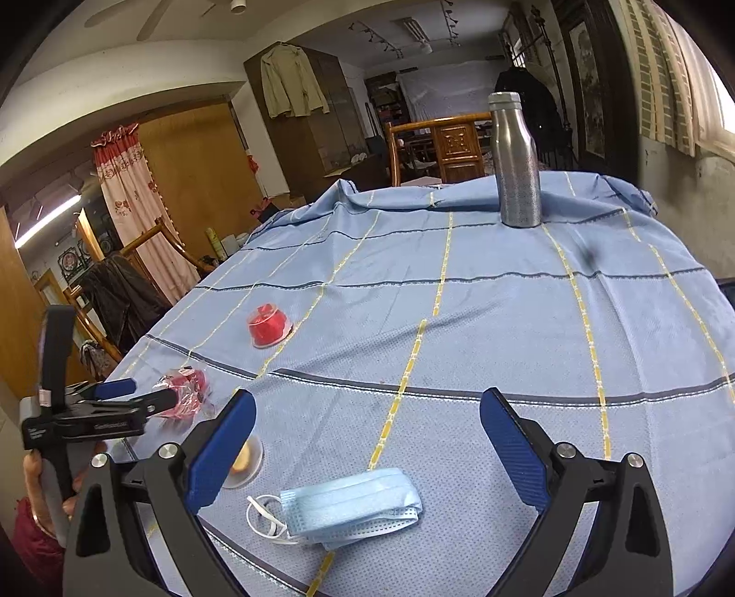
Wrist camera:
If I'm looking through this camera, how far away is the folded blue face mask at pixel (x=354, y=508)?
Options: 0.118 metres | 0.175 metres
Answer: 0.118 metres
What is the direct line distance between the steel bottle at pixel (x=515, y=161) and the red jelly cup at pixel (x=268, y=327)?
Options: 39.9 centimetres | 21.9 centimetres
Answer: 39.9 centimetres
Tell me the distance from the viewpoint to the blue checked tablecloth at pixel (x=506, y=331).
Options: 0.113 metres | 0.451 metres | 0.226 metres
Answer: 0.226 metres
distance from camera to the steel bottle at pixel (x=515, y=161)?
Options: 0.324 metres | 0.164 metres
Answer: 0.324 metres
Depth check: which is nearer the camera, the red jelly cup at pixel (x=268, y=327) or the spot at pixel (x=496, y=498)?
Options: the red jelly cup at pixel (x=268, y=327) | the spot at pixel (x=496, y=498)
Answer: the spot at pixel (x=496, y=498)
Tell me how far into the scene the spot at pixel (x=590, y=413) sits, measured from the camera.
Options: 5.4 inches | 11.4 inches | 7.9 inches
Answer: 5.4 inches
